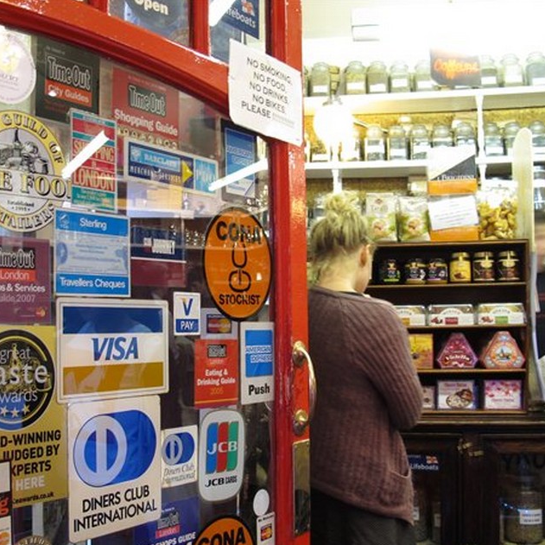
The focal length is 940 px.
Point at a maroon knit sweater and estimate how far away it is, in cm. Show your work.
Pixel: (362, 402)
Endpoints: (351, 294), (374, 512)
Apparent size = sqrt((374 - 351)^2 + (512 - 294)^2) = 219 px
Physical size: about 60.0 cm
Distance from the camera = focal length * physical size / apparent size = 940 * 60.0 / 219 = 257.5 cm
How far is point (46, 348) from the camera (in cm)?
171.1
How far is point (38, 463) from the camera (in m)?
1.707
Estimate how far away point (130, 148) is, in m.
1.834
